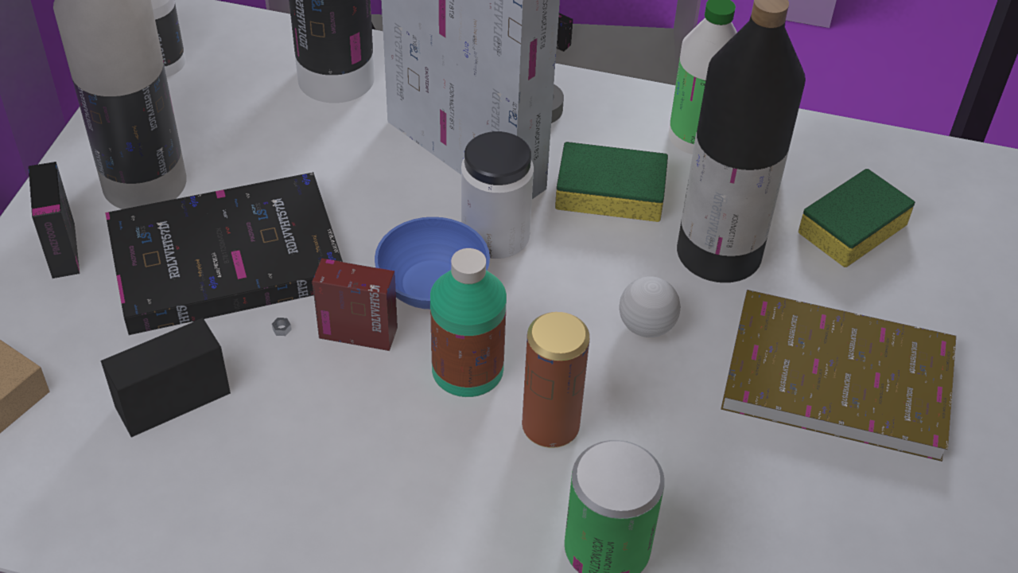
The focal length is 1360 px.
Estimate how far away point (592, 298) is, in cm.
135.0
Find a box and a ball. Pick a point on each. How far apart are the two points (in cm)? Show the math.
Box: at (355, 304), depth ≈ 125.6 cm
Ball: at (650, 306), depth ≈ 127.7 cm
Offset in the image plane ≈ 27.4 cm
Depth offset = 127.7 − 125.6 = 2.1 cm
Total distance = √(offset in the image plane² + depth offset²) = √(27.4² + 2.1²) = 27.5 cm
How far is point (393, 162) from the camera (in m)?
1.473
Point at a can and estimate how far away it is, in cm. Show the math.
Position in the image: (554, 379)
Edge pixels: (525, 376), (584, 383)
Size in pixels = √((584 − 525)² + (383 − 376)²) = 59 px
Real size ≈ 5.0 cm
Depth = focal length × real size ÷ size in pixels = 1360 × 5.0 ÷ 59 = 115.3 cm
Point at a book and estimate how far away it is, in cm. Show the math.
Position in the image: (842, 375)
Edge pixels: (733, 351), (951, 399)
Size in pixels = √((951 − 733)² + (399 − 351)²) = 223 px
Real size ≈ 20.3 cm
Depth = focal length × real size ÷ size in pixels = 1360 × 20.3 ÷ 223 = 123.8 cm
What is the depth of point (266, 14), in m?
1.641
